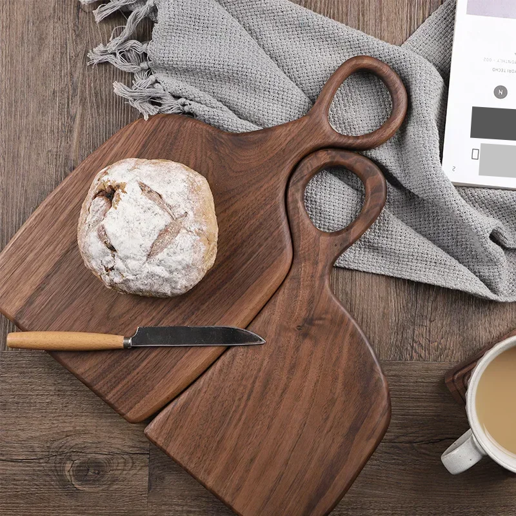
Edge to edge, how wide is the stainless steel knife blade at [191, 337]?
=> 1.6 cm.
How long is it, the stainless steel knife blade at [191, 337]?
=> 12.2 cm.
Not the length, the width: how wide is the wooden knife handle at [63, 340]?
=> 1.6 cm.
the wooden board handle at [357, 225] how wide
=> 8.5 cm.
Guess how far the bread knife at [136, 340] is from the lens.
=> 68.4 cm.
how long is the bread knife at [136, 340]
=> 22.9 cm.
